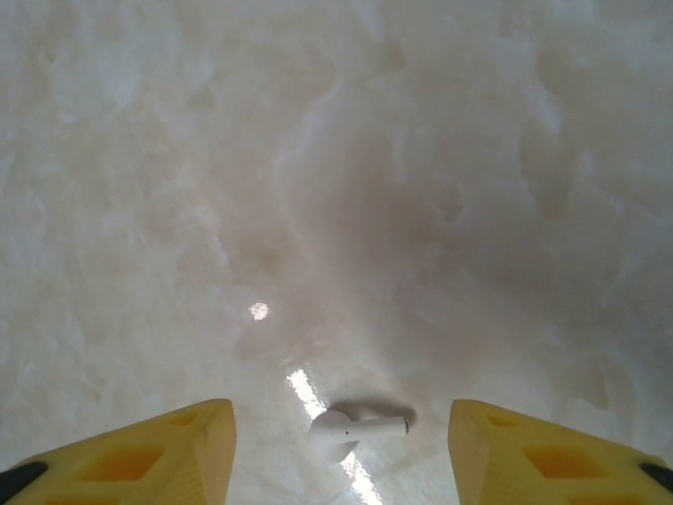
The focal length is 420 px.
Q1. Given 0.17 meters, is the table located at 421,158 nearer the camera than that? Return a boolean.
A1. True

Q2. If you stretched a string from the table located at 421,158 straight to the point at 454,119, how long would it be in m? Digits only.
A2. 0.016

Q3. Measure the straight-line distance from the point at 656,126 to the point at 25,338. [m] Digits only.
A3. 0.265

